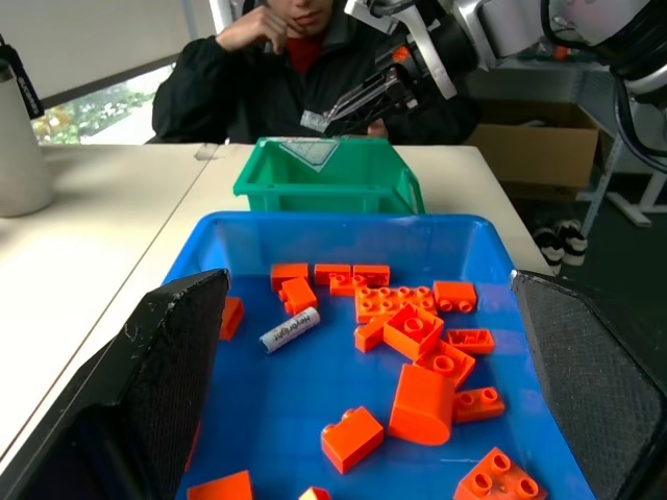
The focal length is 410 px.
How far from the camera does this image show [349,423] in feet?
0.732

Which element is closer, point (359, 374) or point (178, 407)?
point (178, 407)

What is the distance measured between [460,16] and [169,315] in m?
0.308

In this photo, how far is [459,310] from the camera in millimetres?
311

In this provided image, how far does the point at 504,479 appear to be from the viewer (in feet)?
0.644

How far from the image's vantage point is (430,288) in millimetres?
333

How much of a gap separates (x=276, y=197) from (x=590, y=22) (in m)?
0.249

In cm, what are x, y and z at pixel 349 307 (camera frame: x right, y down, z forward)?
(1.2, 4.3, 31.3)

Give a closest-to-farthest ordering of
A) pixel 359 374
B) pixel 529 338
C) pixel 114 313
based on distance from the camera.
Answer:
pixel 529 338, pixel 359 374, pixel 114 313

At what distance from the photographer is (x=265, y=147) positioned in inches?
16.48

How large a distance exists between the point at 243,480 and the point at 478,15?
12.75 inches

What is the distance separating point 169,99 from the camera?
0.776 metres

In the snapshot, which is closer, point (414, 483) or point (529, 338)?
point (529, 338)

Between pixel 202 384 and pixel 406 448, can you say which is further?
pixel 406 448

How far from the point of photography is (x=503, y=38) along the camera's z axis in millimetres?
284

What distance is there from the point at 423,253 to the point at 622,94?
0.601ft

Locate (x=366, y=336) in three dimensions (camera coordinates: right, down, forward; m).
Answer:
(0.021, 0.057, 0.272)

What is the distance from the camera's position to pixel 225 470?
0.705 feet

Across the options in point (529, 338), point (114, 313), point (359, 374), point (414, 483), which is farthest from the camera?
point (114, 313)

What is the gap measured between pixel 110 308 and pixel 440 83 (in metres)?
0.310

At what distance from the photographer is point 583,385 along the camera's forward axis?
0.229ft

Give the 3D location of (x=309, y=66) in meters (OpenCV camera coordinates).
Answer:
(-0.050, -0.370, 0.816)

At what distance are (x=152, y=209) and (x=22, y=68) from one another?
30.2cm
